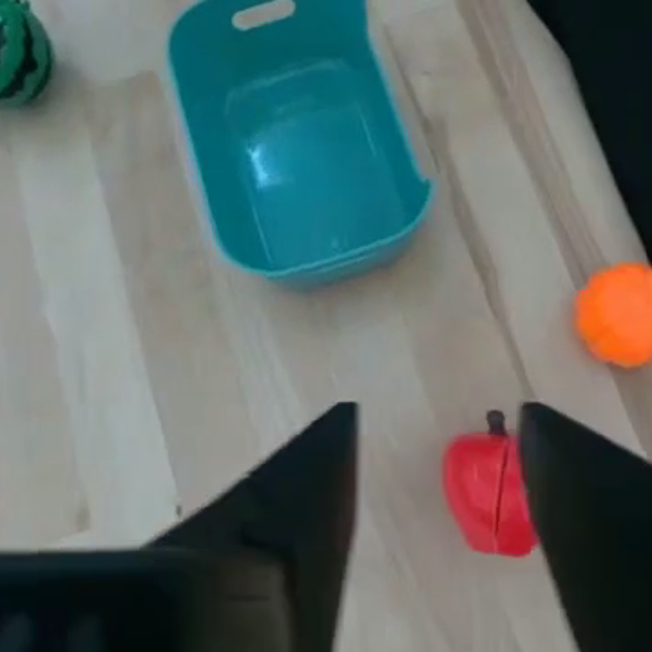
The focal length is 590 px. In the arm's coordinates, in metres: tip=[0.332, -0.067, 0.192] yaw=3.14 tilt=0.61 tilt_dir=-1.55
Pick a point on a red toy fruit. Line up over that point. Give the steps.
Red toy fruit: at (484, 489)
Spot straight below the gripper: (420, 470)
Gap right in the picture ~ 0.026 m
Gap up in the picture ~ -0.009 m
Picture right, in the arm's axes = (cos(yaw), sin(yaw)) = (cos(3.14), sin(3.14)) = (-1.000, 0.002)
Picture up, in the arm's axes = (-sin(yaw), cos(yaw)) = (-0.002, -1.000)
Move = gap right * picture right + gap up * picture up = 0.026 * (-1.000, 0.002) + (-0.009) * (-0.002, -1.000) = (-0.026, 0.009) m
New position = tip + move = (0.332, -0.067) + (-0.026, 0.009) = (0.306, -0.058) m
Distance to move = sqrt((-0.026)**2 + 0.009**2) = 0.028 m
Already lined up (within 0.02 m)? 0.028 >= 0.02, so no
